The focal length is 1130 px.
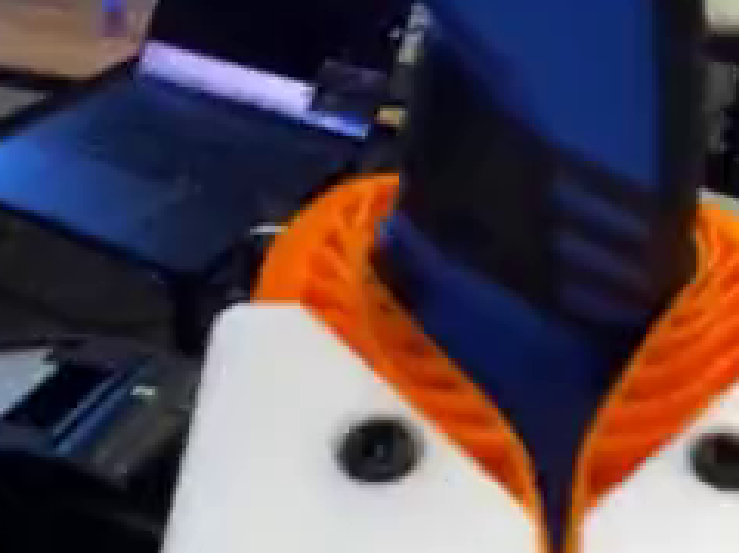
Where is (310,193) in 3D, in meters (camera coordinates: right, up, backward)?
(-0.049, 0.073, -0.991)

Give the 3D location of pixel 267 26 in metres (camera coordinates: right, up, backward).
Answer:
(-0.100, 0.249, -1.126)

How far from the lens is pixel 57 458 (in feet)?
1.28

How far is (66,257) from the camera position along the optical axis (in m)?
2.67

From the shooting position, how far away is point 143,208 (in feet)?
3.26

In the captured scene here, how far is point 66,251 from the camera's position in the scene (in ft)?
8.84

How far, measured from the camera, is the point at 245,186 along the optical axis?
1009mm

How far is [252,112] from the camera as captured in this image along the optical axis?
1.12m

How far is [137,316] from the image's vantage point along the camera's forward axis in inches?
96.35

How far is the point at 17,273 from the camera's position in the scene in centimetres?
259.9
